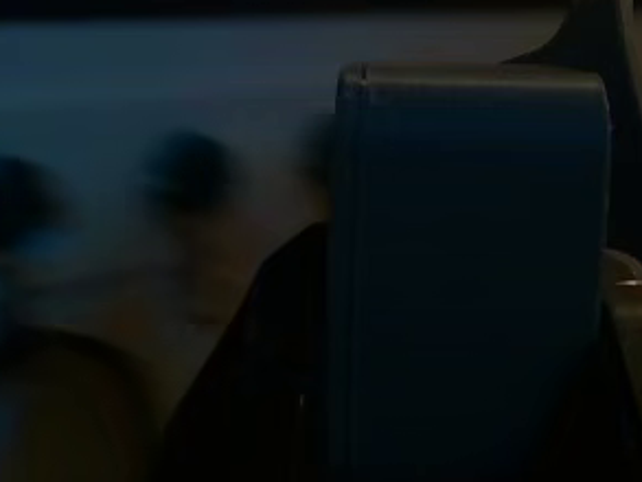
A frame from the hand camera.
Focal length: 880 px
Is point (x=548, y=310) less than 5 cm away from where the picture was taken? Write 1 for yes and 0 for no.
0
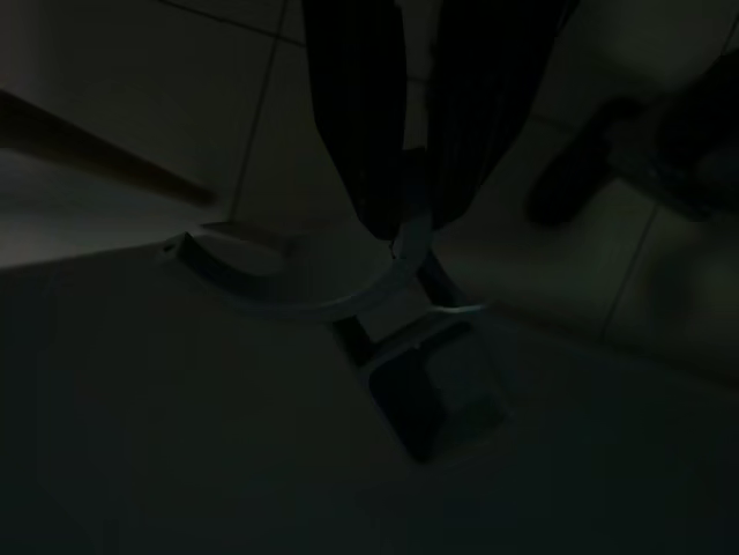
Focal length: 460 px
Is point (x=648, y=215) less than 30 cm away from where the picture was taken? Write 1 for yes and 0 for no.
0
